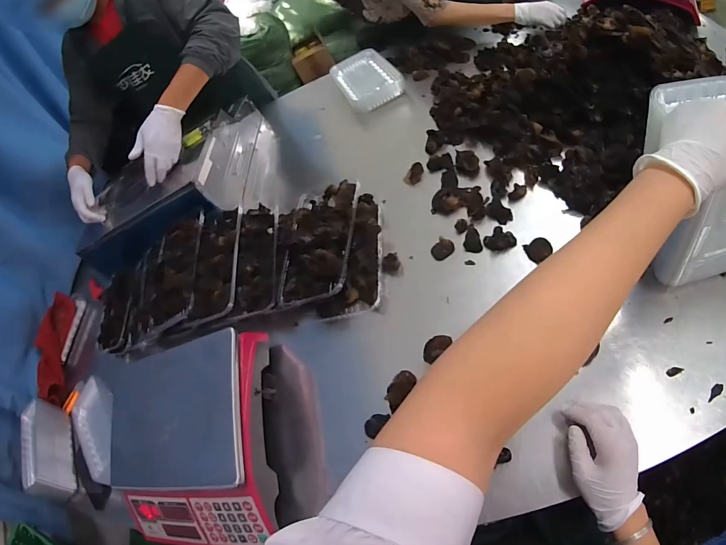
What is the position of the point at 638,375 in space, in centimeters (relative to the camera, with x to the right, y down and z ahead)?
(31.4, 12.5, 35.9)

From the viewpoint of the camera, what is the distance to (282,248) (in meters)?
0.65

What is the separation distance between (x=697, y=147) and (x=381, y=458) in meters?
0.28

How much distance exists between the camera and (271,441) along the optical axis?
1.702 ft

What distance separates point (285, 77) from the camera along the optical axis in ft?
6.82

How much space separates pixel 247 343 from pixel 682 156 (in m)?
0.54

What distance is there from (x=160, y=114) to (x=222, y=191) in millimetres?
224

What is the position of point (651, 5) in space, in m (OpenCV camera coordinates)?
(0.728, -0.689, 0.619)

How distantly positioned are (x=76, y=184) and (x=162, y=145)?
1.042ft

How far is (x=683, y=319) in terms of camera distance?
1.186 ft

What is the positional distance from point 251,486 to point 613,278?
0.45m

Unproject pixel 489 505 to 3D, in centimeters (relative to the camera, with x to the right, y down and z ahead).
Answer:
(13.4, 26.6, 36.8)

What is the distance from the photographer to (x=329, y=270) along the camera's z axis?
56.7cm

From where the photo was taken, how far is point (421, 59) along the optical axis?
837 mm

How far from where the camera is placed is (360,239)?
1.991ft

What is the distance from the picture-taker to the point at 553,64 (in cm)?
53.9

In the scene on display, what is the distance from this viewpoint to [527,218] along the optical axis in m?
0.53

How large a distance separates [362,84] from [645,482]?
4.437 feet
